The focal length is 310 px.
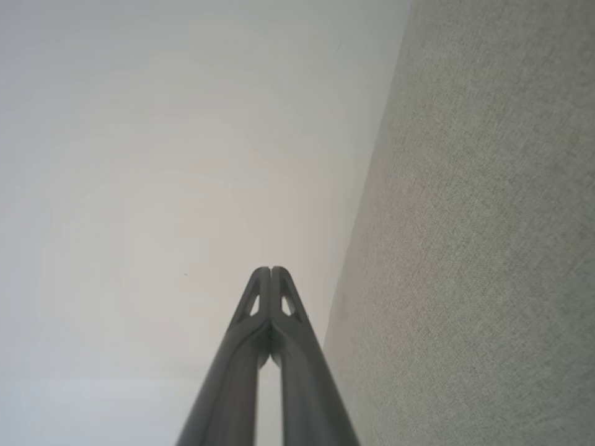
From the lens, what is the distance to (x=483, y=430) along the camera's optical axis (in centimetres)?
18.1

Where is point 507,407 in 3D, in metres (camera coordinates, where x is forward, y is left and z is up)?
(0.164, -0.109, -0.096)

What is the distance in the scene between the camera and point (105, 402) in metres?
0.764

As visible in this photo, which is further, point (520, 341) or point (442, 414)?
point (442, 414)

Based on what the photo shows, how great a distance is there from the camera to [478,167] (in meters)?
0.186

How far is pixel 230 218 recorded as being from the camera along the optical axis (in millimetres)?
596

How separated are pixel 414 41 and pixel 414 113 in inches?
2.67

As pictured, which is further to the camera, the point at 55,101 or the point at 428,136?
the point at 55,101

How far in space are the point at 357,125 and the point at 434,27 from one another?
33.0cm

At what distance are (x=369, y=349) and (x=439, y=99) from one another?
0.272m

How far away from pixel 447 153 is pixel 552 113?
3.06 inches

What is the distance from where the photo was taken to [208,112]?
513 mm

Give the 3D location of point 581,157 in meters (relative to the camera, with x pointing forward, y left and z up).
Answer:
(0.127, -0.112, 0.026)

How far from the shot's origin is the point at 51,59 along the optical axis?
42.8 centimetres

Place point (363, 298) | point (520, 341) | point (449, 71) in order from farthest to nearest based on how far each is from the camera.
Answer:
point (363, 298) → point (449, 71) → point (520, 341)

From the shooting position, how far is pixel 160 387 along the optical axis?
0.794 meters

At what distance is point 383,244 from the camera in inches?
12.79

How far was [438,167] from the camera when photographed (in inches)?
8.95

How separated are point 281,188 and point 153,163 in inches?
9.42

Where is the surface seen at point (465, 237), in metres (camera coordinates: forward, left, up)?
(0.196, -0.102, -0.009)

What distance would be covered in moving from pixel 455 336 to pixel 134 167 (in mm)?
537

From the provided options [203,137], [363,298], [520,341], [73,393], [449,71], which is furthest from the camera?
[73,393]

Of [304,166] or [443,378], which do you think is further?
[304,166]
